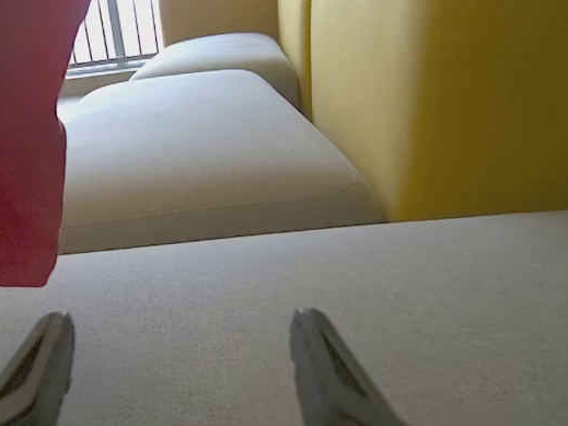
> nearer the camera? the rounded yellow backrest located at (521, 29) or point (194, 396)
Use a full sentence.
Between point (194, 396) and the rounded yellow backrest located at (521, 29), the nearer to the camera turns out to be point (194, 396).
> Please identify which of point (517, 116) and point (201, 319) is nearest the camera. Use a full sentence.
Point (517, 116) and point (201, 319) differ in depth, and the closer of them is point (201, 319).
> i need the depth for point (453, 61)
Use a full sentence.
From where the picture was taken, point (453, 61) is about 579 mm away.
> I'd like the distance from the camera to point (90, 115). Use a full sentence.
The camera sees point (90, 115) at a depth of 1103 mm.
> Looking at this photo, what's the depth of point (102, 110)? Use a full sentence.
From where the picture was taken, point (102, 110) is about 1153 mm away.
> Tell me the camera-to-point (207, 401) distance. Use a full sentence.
The z-distance from the camera to point (207, 401) is 285 mm.
